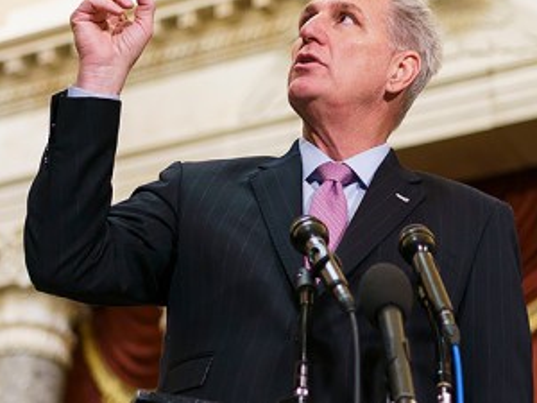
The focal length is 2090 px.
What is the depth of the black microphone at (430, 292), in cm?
261.5
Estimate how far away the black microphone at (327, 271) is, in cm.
261.9
